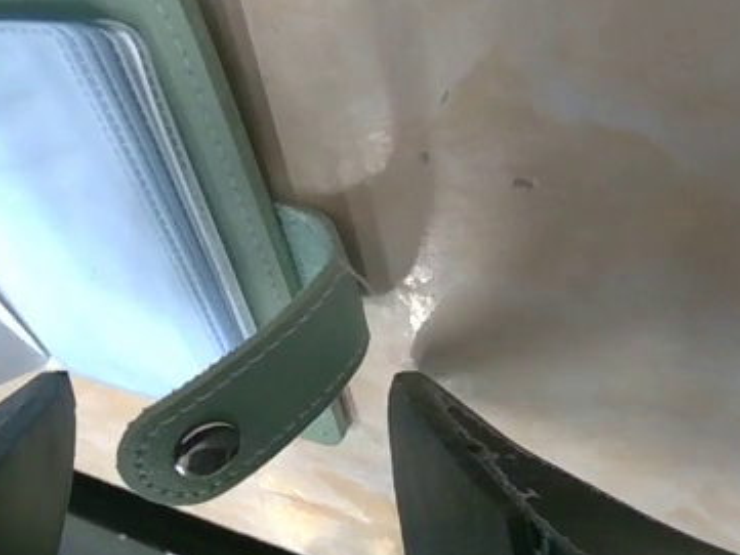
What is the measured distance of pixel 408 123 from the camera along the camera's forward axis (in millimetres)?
113

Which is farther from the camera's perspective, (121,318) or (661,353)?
(121,318)

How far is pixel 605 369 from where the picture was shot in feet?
0.431

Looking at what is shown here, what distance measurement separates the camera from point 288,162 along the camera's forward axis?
127mm

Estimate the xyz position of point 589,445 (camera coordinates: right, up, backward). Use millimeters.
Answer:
(34, -27, -146)

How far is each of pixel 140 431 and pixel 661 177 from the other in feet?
0.230

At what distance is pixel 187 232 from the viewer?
0.135m

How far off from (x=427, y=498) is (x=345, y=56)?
0.200 feet

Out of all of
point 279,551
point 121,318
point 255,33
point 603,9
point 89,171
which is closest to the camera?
point 603,9

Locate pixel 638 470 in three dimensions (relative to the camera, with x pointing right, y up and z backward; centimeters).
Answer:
(4.1, -3.0, -14.6)

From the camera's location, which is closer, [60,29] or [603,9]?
[603,9]

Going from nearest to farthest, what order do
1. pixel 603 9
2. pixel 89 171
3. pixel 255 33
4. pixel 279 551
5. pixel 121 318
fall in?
pixel 603 9
pixel 255 33
pixel 89 171
pixel 121 318
pixel 279 551

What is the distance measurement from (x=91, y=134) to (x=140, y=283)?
3.3 centimetres

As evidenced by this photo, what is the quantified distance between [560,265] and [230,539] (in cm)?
18.4

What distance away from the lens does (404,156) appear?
11.7cm

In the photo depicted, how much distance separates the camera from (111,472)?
0.265 m

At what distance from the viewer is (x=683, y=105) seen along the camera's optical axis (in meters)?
0.096

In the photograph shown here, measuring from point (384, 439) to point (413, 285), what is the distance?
1.90 inches

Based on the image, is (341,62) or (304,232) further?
(304,232)

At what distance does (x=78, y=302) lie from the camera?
0.536 feet

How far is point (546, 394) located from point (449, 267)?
0.028 meters

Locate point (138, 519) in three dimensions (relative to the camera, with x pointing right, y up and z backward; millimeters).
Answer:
(-78, -81, -291)

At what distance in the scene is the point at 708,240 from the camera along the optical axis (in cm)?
10.7
